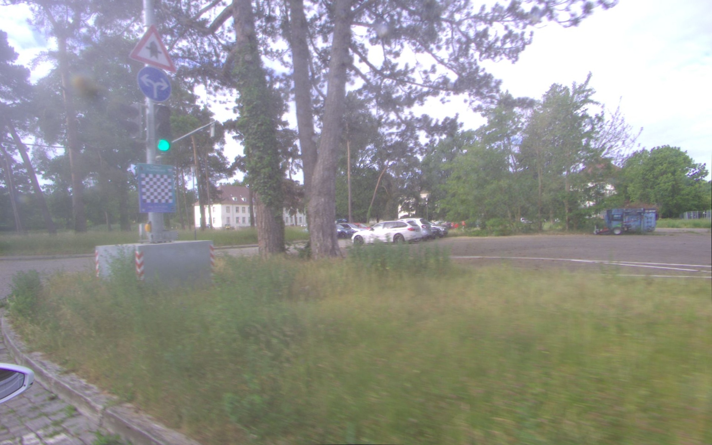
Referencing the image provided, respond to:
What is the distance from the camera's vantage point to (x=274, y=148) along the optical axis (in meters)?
9.47

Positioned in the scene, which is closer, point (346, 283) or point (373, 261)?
point (346, 283)

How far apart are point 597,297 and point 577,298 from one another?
262mm

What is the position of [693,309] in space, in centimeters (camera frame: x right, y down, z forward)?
(382, 88, 413)

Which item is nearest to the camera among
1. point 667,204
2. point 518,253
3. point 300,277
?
point 300,277

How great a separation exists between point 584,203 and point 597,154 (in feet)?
17.7

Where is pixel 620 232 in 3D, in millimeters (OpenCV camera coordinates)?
(17302, 218, 23825)

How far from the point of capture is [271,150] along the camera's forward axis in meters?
9.38

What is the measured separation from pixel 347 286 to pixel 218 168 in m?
61.6

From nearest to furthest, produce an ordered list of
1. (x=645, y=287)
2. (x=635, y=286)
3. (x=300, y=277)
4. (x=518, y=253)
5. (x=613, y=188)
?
(x=645, y=287), (x=635, y=286), (x=300, y=277), (x=518, y=253), (x=613, y=188)

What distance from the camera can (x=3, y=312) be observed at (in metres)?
6.52

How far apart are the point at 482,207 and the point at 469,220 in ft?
5.56

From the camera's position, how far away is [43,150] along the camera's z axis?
73.2 feet

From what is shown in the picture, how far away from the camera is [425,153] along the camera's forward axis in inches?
589

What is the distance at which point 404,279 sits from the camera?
639 cm

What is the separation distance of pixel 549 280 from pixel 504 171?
68.6 feet

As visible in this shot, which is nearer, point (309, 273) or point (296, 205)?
point (309, 273)

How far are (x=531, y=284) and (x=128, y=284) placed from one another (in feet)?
19.5

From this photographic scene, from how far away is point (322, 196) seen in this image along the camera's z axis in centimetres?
959

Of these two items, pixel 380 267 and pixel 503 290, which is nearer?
pixel 503 290

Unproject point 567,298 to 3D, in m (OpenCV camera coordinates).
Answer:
(2.88, 0.91, 4.97)

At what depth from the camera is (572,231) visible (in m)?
25.4

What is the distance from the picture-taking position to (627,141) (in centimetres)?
2297
